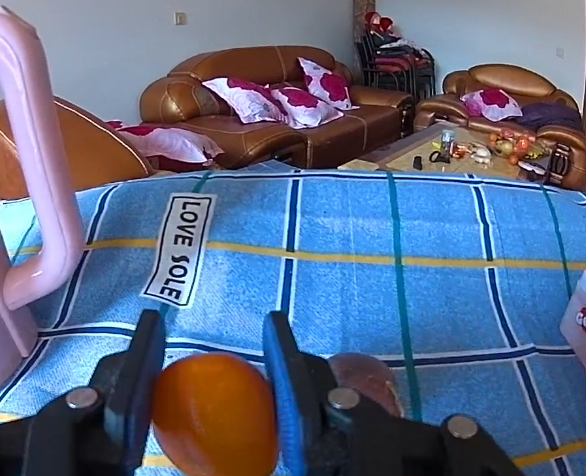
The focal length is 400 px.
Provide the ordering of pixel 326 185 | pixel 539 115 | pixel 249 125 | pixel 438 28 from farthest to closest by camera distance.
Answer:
pixel 438 28 > pixel 539 115 > pixel 249 125 > pixel 326 185

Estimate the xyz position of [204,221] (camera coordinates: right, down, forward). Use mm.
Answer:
(-64, -12, 287)

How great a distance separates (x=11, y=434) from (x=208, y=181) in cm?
27.0

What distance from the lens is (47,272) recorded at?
0.189 m

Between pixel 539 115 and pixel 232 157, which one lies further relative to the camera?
pixel 539 115

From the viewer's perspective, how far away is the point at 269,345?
111 millimetres

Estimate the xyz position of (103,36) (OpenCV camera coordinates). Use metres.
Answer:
(-1.032, -1.155, 1.876)

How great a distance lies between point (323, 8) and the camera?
3.441m

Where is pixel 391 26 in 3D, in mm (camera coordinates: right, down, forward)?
(1113, -2137, 3648)

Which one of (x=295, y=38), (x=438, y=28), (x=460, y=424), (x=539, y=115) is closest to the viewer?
(x=460, y=424)

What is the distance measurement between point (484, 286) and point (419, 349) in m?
0.081

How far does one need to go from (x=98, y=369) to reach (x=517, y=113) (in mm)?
3522

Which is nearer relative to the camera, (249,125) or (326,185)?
(326,185)

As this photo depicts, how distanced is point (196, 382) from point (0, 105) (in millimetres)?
1185

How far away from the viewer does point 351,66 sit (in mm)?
3952

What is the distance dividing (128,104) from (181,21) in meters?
0.689

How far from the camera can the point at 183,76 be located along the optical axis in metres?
2.234

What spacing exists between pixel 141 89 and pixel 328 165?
1232mm

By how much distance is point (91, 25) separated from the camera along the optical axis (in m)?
1.790

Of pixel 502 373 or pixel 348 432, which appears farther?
pixel 502 373

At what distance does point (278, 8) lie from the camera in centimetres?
296.5

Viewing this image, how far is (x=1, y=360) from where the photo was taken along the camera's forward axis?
0.183 metres

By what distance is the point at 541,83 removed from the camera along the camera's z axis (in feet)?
9.698
